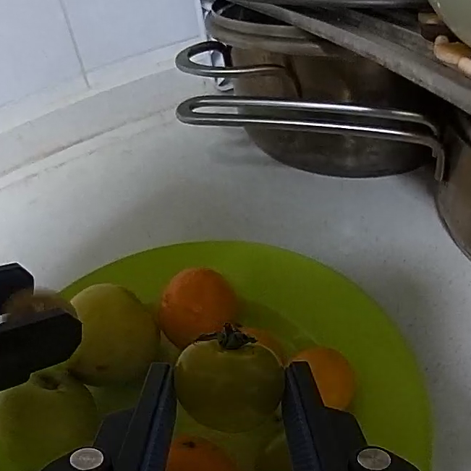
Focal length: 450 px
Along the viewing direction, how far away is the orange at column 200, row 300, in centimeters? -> 20.3 cm.
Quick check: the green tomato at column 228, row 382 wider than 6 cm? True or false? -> False.
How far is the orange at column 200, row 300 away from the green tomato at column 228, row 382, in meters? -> 0.096 m.
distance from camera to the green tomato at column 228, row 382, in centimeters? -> 10.8 cm.
